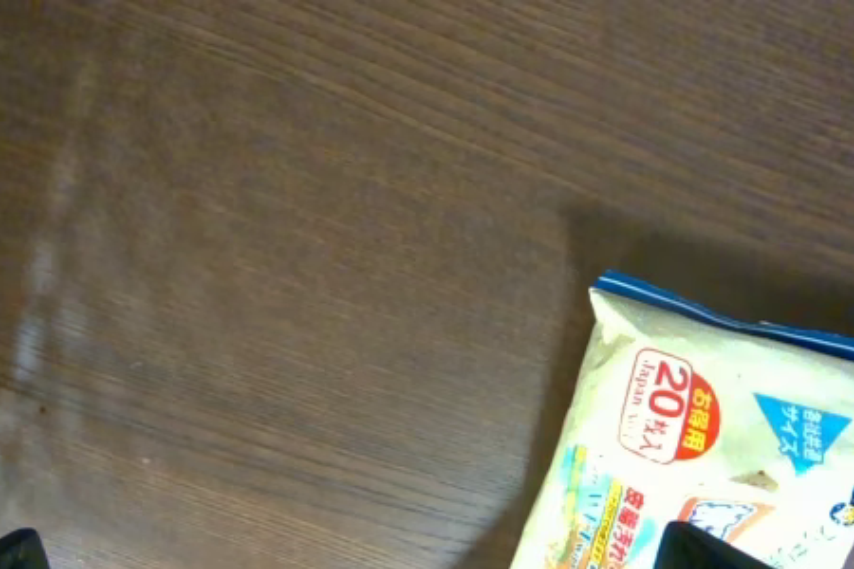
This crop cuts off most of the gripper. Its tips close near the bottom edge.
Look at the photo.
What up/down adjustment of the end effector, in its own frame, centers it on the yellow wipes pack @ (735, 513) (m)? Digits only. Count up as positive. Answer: -0.082
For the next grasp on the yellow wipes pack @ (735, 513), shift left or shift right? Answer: right
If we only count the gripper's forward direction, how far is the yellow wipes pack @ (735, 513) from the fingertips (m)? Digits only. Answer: 0.103
